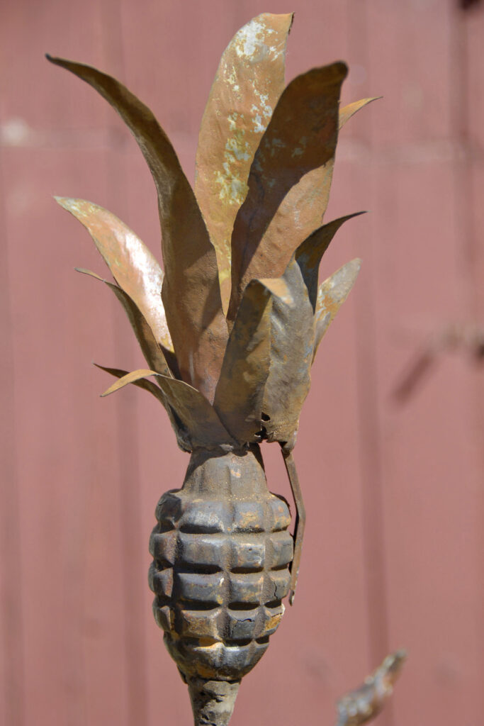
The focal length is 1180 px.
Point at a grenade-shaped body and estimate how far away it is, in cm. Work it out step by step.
Pixel: (219, 566)
Endpoints: (212, 679), (228, 453)
Size in pixels = sqrt((228 - 212)^2 + (679 - 453)^2) = 227 px
Real size: about 9.0 cm
Depth = focal length * real size / size in pixels = 1180 * 9.0 / 227 = 46.8 cm
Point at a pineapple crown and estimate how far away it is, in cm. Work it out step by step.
Pixel: (232, 245)
Endpoints: (214, 445), (258, 17)
Size in pixels = sqrt((258 - 214)^2 + (445 - 17)^2) = 430 px
Real size: about 17.5 cm
Depth = focal length * real size / size in pixels = 1180 * 17.5 / 430 = 48.0 cm
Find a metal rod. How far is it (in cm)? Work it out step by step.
Pixel: (298, 519)
Endpoints: (291, 451), (293, 603)
Size in pixels = sqrt((293 - 291)^2 + (603 - 451)^2) = 152 px
Real size: about 6.5 cm
Depth = focal length * real size / size in pixels = 1180 * 6.5 / 152 = 50.5 cm
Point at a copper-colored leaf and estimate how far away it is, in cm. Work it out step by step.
Pixel: (176, 240)
Endpoints: (113, 78), (211, 397)
Size in pixels = sqrt((211 - 113)^2 + (397 - 78)^2) = 334 px
Real size: about 13.3 cm
Depth = focal length * real size / size in pixels = 1180 * 13.3 / 334 = 47.0 cm
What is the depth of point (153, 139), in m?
0.443
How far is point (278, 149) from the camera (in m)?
0.469
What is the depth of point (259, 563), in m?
0.463
